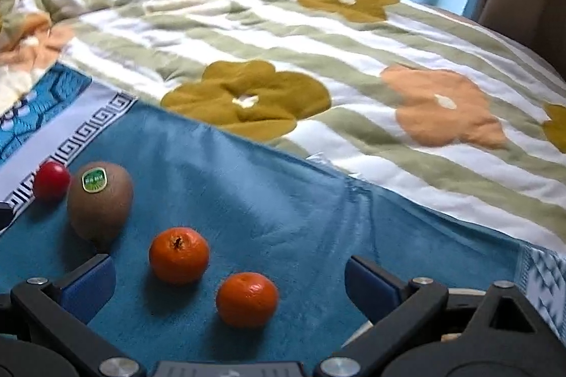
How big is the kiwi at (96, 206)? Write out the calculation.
Real size ≈ 5.9 cm
Edge pixels: (85, 240), (111, 163)
Size in pixels = √((111 - 85)² + (240 - 163)²) = 81 px
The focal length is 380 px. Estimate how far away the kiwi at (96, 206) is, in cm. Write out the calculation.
Depth = focal length × real size / size in pixels = 380 × 5.9 / 81 = 27.7 cm
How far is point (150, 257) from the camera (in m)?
0.239
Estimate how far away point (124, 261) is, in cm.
25.6
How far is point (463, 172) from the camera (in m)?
0.564
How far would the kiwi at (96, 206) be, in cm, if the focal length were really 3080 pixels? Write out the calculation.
Depth = focal length × real size / size in pixels = 3080 × 5.9 / 81 = 224.3 cm
